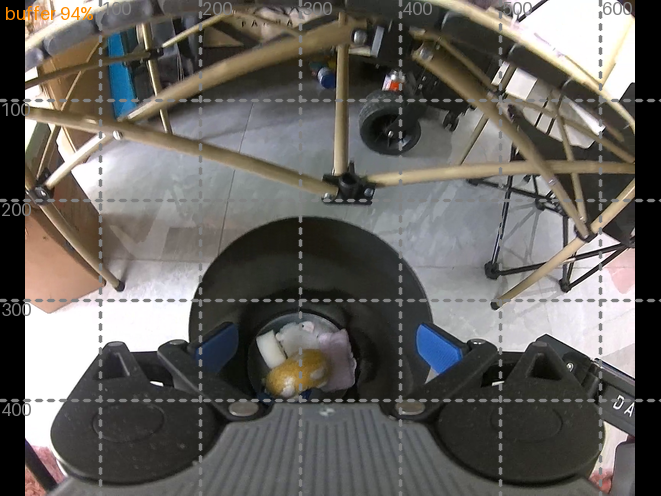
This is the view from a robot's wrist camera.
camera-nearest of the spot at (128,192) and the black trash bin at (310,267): black trash bin at (310,267)
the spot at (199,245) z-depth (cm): 55.5
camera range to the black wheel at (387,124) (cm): 68.6
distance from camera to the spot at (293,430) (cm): 5.2
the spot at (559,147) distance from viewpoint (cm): 52.3
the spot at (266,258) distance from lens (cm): 29.4
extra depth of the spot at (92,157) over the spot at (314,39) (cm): 49.9
